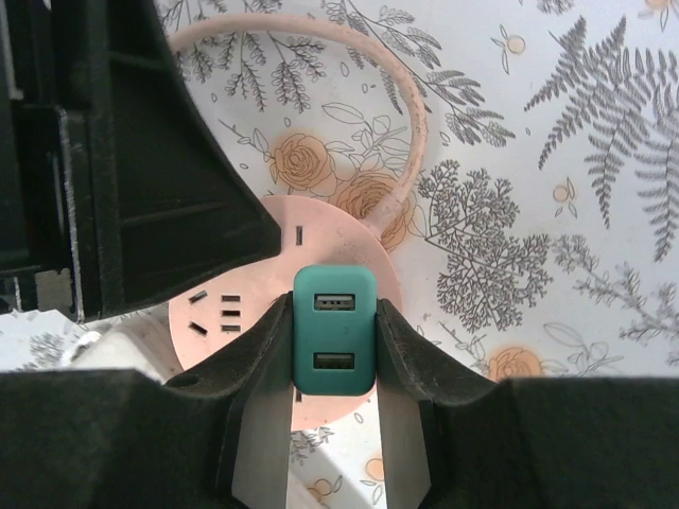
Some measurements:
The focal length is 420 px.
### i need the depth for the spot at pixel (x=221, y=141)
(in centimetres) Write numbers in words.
twenty centimetres

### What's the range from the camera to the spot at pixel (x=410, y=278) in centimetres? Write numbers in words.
twenty centimetres

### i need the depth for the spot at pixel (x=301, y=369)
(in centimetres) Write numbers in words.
eight centimetres

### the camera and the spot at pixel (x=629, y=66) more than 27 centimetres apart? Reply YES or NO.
NO

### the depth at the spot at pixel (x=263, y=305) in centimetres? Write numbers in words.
eighteen centimetres

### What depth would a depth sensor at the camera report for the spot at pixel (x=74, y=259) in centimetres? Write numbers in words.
nine centimetres

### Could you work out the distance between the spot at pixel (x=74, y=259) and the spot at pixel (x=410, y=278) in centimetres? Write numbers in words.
fourteen centimetres

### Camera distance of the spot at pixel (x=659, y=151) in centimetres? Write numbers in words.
twenty centimetres

